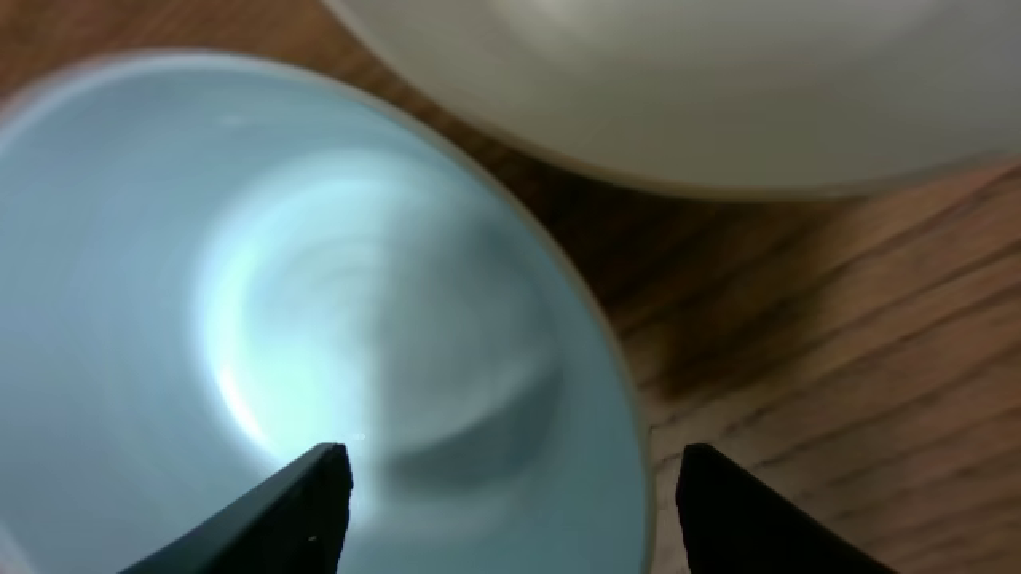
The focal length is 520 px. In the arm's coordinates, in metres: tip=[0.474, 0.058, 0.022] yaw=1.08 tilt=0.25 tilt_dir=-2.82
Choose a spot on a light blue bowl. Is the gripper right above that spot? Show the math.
Light blue bowl: at (284, 286)
Going straight down, the gripper lands at: (527, 402)
Error right in the image ≈ -0.061 m
Error up in the image ≈ 0.024 m
Image right, in the arm's axes = (cos(yaw), sin(yaw)) = (cos(1.08), sin(1.08)) = (0.471, 0.882)
Image up, in the arm's axes = (-sin(yaw), cos(yaw)) = (-0.882, 0.471)
Move = error right × image right + error up × image up = -0.061 × (0.471, 0.882) + 0.024 × (-0.882, 0.471) = (-0.050, -0.042) m
Goal = tip + move = (0.474, 0.058) + (-0.050, -0.042) = (0.424, 0.016) m
Length of the move = √((-0.050)² + (-0.042)²) = 0.065 m
Lined up (within 0.02 m)? 0.065 ≥ 0.02, so no
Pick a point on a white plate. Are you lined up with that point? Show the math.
White plate: at (704, 98)
Going straight down, the gripper lands at: (527, 402)
Error right in the image ≈ 0.032 m
Error up in the image ≈ 0.067 m
Image right, in the arm's axes = (cos(yaw), sin(yaw)) = (cos(1.08), sin(1.08)) = (0.471, 0.882)
Image up, in the arm's axes = (-sin(yaw), cos(yaw)) = (-0.882, 0.471)
Move = error right × image right + error up × image up = 0.032 × (0.471, 0.882) + 0.067 × (-0.882, 0.471) = (-0.044, 0.060) m
Goal = tip + move = (0.474, 0.058) + (-0.044, 0.060) = (0.430, 0.118) m
Length of the move = √((-0.044)² + 0.060²) = 0.074 m
Lined up (within 0.02 m)? 0.074 ≥ 0.02, so no
